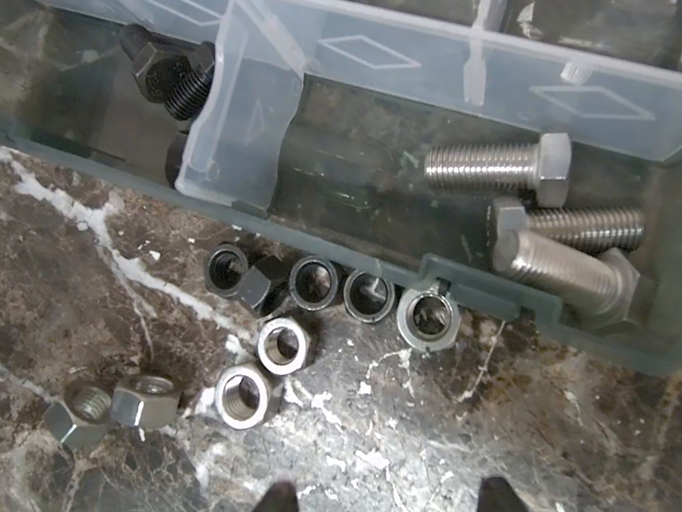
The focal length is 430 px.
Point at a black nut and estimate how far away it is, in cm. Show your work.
Position in the image: (259, 289)
Opposite edges: (247, 308), (282, 261)
Size in the image = sqrt((282 - 247)^2 + (308 - 261)^2) = 59 px
Physical size: about 2.1 cm
Depth = focal length * physical size / size in the image = 430 * 2.1 / 59 = 15.3 cm
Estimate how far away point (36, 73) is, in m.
0.214
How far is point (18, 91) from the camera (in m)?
0.215
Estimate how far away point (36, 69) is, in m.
0.214
